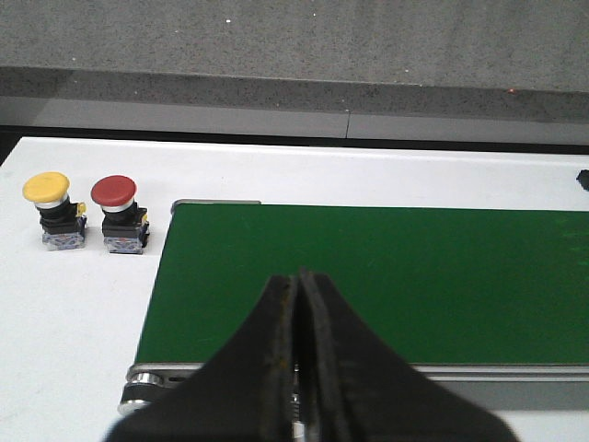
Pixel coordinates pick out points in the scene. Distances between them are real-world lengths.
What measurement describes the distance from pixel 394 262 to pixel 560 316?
0.403 feet

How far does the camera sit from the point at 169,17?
631 mm

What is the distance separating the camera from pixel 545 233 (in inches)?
15.48

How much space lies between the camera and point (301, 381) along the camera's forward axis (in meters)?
0.107

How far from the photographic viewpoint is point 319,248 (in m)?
0.373

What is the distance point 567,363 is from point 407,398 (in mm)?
305

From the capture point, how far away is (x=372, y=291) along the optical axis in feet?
1.126

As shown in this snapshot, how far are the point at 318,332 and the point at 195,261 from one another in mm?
284

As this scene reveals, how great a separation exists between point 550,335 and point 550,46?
0.449 meters

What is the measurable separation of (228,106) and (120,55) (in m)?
0.140

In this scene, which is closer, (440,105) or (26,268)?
(26,268)

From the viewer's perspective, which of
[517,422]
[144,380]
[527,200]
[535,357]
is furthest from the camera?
[527,200]

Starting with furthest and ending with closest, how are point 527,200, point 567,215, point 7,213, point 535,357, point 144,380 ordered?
point 527,200 > point 7,213 > point 567,215 > point 535,357 > point 144,380

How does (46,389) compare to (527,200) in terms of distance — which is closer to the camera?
(46,389)

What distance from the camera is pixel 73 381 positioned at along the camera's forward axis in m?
0.354

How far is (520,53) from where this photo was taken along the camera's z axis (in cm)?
59.0

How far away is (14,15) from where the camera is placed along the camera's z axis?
2.016ft

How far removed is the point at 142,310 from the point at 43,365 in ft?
0.272

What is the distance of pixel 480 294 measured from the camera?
1.130ft

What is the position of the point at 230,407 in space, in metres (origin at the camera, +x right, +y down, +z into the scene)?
(-0.009, 0.028, 0.061)

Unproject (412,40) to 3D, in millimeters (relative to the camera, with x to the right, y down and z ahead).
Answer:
(157, -215, 608)

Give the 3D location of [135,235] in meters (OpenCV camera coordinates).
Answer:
(-0.152, 0.033, 0.430)

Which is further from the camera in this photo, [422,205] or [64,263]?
[422,205]
